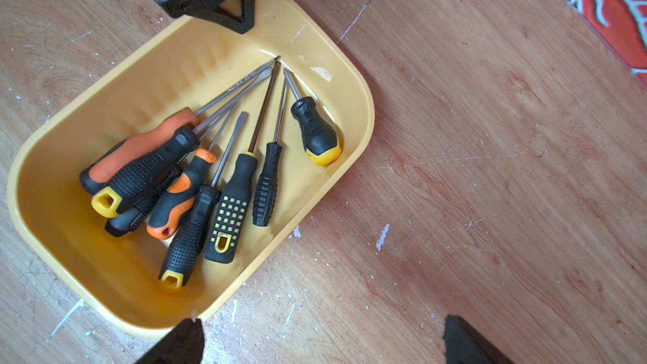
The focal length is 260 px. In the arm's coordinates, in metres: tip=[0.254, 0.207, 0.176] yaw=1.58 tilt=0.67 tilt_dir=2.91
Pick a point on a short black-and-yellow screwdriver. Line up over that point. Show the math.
Short black-and-yellow screwdriver: pixel (315, 129)
Going straight down, the gripper lands at: (292, 273)
Gap right in the image: about 0.016 m
Gap up in the image: about 0.129 m
Image right, in the arm's axes = (cos(yaw), sin(yaw)) = (cos(1.58), sin(1.58)) = (-0.009, 1.000)
Image up, in the arm's axes = (-sin(yaw), cos(yaw)) = (-1.000, -0.009)
Move = gap right * image right + gap up * image up = 0.016 * (-0.009, 1.000) + 0.129 * (-1.000, -0.009) = (-0.129, 0.015) m
Target = tip + move = (0.254, 0.207) + (-0.129, 0.015) = (0.125, 0.222) m
Distance to move = sqrt((-0.129)^2 + 0.015^2) = 0.130 m
Lined up already (within 0.02 m)? 0.130 >= 0.02, so no
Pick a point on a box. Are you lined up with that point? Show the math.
Box: pixel (37, 158)
Going straight down, the gripper lands at: (292, 273)
Gap right in the image: about -0.186 m
Gap up in the image: about 0.082 m
Image right, in the arm's axes = (cos(yaw), sin(yaw)) = (cos(1.58), sin(1.58)) = (-0.009, 1.000)
Image up, in the arm's axes = (-sin(yaw), cos(yaw)) = (-1.000, -0.009)
Move = gap right * image right + gap up * image up = -0.186 * (-0.009, 1.000) + 0.082 * (-1.000, -0.009) = (-0.080, -0.187) m
Target = tip + move = (0.254, 0.207) + (-0.080, -0.187) = (0.174, 0.020) m
Distance to move = sqrt((-0.080)^2 + (-0.187)^2) = 0.203 m
Lined up (within 0.02 m)? 0.203 >= 0.02, so no
